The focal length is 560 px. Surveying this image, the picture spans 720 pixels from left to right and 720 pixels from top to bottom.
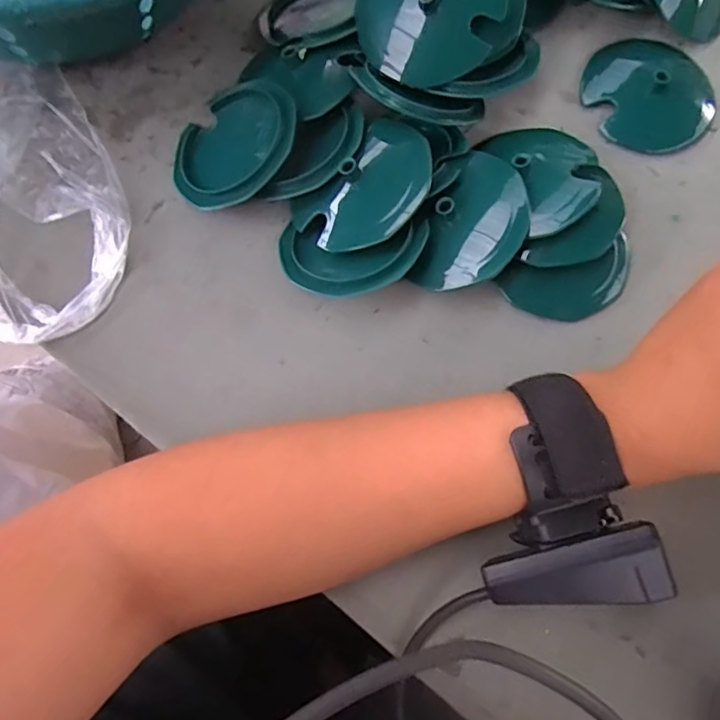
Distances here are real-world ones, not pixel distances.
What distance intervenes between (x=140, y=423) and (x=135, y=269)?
0.08m

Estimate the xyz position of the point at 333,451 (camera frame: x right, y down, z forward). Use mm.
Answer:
(-10, 36, 219)

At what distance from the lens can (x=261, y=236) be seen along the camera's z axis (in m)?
0.30

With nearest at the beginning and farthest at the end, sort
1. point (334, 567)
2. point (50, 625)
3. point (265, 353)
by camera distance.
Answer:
point (50, 625) → point (334, 567) → point (265, 353)

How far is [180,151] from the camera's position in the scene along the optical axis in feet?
1.03

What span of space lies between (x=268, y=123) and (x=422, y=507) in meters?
0.21

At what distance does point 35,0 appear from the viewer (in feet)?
0.75

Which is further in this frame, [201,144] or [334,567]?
[201,144]

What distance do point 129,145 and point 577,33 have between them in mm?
272

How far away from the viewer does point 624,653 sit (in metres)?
0.25

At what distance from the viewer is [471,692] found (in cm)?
24.8

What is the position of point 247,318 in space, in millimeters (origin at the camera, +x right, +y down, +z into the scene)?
(-60, -22, 295)

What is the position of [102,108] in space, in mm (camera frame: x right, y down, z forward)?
(-148, -145, 321)

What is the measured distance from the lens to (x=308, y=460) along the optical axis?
21.5 cm

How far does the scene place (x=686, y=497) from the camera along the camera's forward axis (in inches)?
10.42

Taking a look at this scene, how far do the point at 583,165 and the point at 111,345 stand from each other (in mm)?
263

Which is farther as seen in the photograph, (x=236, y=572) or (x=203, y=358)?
(x=203, y=358)

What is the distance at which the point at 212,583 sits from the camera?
0.21 meters

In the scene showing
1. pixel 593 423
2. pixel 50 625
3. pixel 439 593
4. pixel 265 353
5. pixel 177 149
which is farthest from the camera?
pixel 177 149

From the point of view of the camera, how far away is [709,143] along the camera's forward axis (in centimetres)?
31.6

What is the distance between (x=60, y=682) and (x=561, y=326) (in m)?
0.26

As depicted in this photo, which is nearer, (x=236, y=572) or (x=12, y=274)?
(x=236, y=572)

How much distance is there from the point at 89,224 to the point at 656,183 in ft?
1.01
